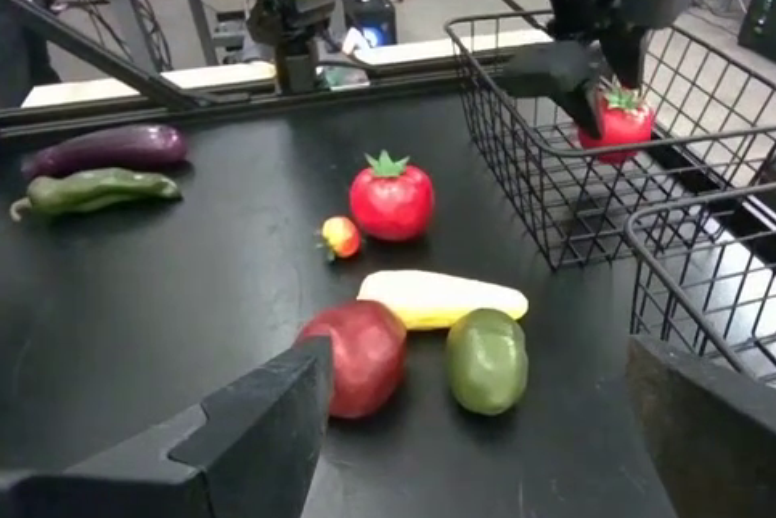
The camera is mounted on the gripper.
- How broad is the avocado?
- 4.9 centimetres
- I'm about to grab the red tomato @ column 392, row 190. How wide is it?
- 6.7 centimetres
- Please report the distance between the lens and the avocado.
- 31.6 centimetres
